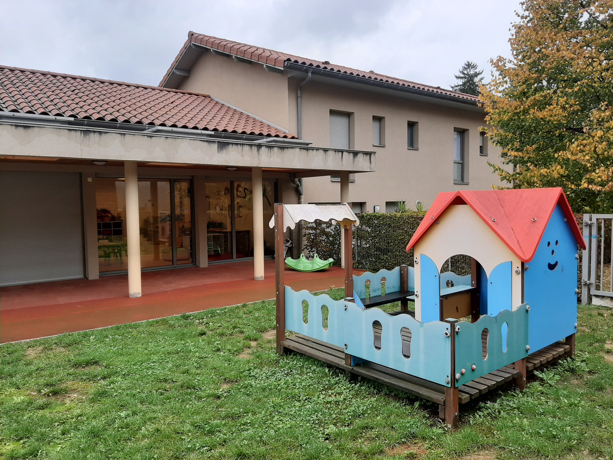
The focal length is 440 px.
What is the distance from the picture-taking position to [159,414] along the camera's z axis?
4133 mm

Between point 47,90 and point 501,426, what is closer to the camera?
point 501,426

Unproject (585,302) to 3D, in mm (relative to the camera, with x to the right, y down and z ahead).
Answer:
(5378, 1397, 8445)

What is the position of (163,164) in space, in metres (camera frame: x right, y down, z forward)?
(-3.73, -1.71, 11.46)

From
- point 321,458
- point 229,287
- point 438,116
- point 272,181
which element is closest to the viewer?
point 321,458

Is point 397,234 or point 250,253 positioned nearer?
point 397,234

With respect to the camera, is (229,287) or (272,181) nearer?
(229,287)

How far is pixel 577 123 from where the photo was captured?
1120 centimetres

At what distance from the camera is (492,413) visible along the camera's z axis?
13.3 feet

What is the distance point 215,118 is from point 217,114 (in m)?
0.80

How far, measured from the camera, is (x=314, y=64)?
13.2 meters

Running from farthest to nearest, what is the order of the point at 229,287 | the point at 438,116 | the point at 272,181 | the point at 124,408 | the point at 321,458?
the point at 438,116, the point at 272,181, the point at 229,287, the point at 124,408, the point at 321,458

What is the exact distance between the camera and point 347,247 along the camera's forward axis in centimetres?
629

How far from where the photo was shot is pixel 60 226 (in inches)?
447

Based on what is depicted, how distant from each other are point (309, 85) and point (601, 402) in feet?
38.7

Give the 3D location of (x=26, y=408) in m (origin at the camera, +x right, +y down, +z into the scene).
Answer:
(-2.74, 1.75, 4.30)

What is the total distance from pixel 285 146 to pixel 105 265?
5.99m

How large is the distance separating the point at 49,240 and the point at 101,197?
169 cm

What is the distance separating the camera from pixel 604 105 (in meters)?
9.95

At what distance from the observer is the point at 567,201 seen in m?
5.84

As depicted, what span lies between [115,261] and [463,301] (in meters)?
9.72

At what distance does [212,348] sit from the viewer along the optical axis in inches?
237

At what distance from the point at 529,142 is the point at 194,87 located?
1272 cm
